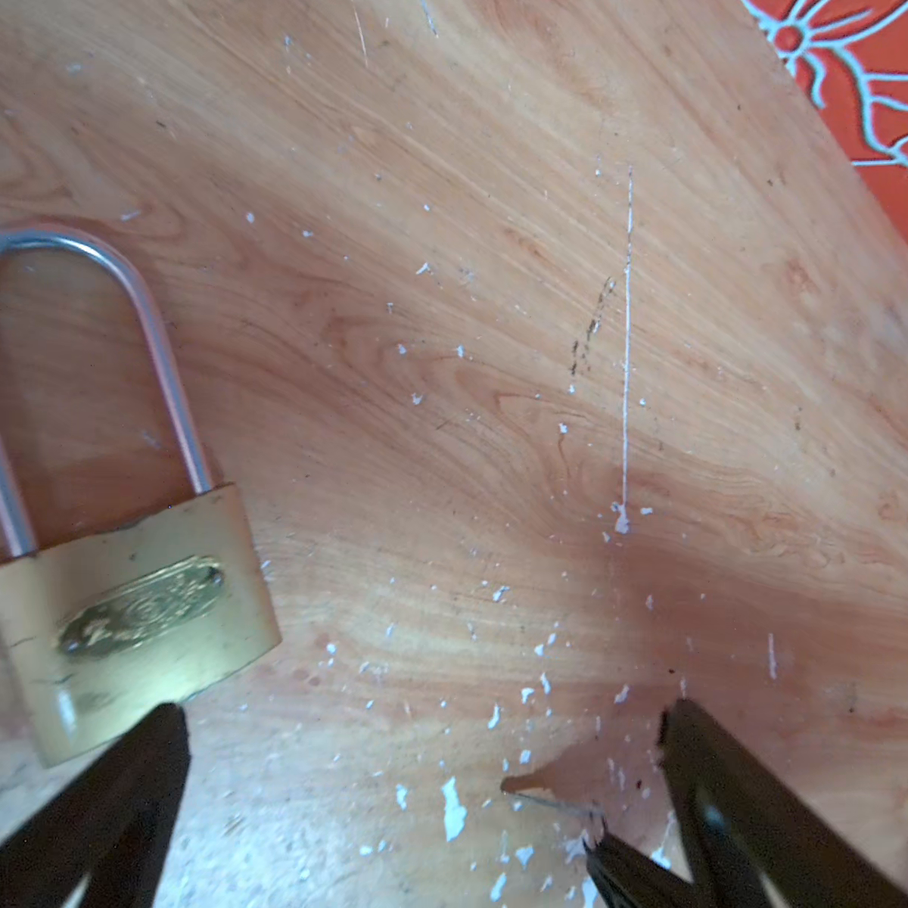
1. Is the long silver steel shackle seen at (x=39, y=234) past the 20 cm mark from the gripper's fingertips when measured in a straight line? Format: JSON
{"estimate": false}
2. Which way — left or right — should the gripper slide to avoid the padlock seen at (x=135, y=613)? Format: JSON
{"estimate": "right"}
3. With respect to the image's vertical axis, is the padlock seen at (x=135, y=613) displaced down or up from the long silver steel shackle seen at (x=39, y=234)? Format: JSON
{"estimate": "down"}
